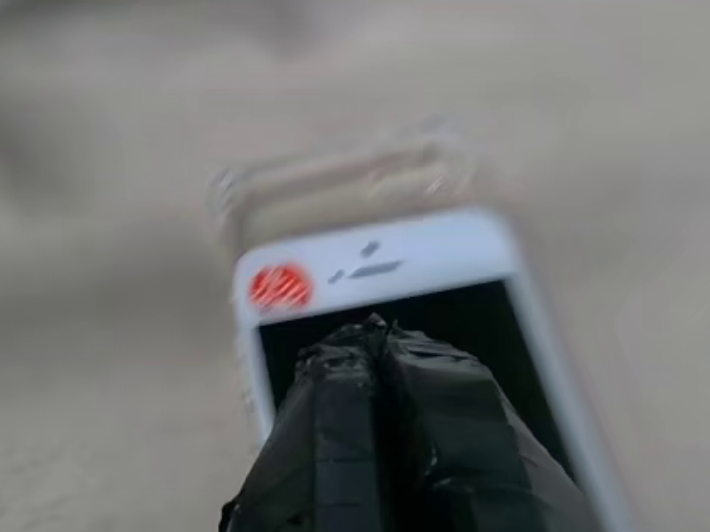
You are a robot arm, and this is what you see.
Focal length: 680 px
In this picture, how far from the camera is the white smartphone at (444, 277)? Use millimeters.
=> Roughly 140 millimeters.
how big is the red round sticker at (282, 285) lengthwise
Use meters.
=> Roughly 0.013 meters.
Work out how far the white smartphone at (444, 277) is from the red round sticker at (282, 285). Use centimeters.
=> Roughly 3.4 centimeters.
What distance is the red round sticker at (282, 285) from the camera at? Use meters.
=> Roughly 0.140 meters.
